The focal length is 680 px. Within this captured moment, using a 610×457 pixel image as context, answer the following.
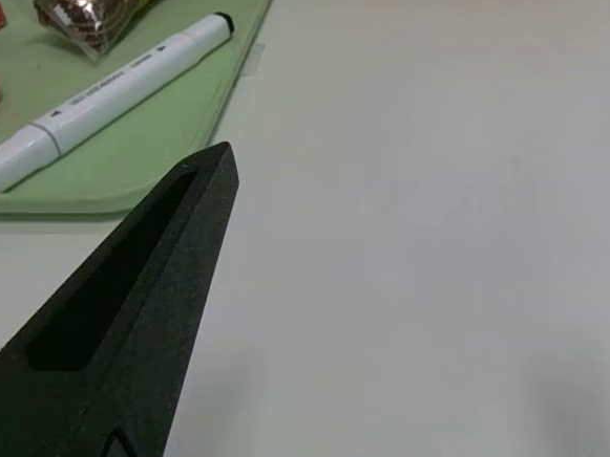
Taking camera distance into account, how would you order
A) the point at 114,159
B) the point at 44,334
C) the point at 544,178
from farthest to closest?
1. the point at 114,159
2. the point at 544,178
3. the point at 44,334

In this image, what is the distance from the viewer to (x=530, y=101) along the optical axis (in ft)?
0.974

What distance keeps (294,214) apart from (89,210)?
7.6cm

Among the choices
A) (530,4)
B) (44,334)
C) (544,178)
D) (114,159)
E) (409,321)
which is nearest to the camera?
(44,334)

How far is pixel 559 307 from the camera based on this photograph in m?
0.218

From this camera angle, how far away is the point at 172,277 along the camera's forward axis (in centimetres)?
9.5

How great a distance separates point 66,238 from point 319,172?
97mm

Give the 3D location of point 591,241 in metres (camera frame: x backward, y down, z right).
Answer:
(-0.235, 0.005, 0.104)

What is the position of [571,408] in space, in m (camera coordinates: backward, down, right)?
(-0.192, 0.053, 0.078)

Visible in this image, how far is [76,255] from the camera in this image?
0.880 feet

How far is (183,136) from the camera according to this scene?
308mm

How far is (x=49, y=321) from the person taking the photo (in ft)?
0.278

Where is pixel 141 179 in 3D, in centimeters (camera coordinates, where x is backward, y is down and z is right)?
(-29.1, -2.0, -6.4)

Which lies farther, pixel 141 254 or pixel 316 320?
pixel 316 320

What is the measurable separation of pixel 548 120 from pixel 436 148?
2.12 inches

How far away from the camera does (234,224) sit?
268mm

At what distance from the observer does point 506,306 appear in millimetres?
221

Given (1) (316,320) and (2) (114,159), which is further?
(2) (114,159)

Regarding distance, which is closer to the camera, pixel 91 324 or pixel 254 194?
pixel 91 324

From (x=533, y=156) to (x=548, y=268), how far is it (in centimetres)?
6.1

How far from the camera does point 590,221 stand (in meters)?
0.241

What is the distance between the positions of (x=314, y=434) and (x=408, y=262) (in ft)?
0.229

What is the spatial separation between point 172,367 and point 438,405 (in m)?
0.124
